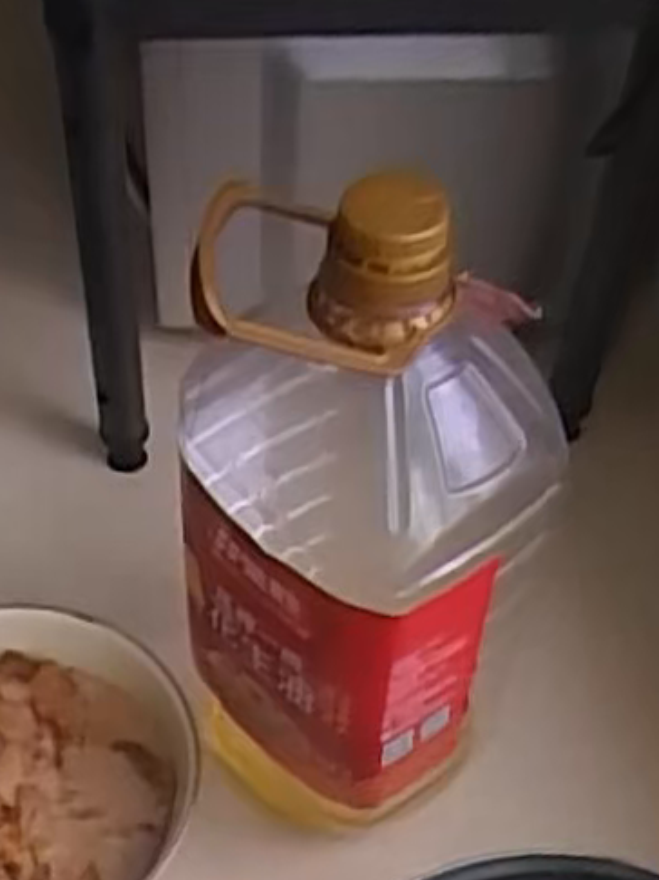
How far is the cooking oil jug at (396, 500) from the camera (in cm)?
61.6
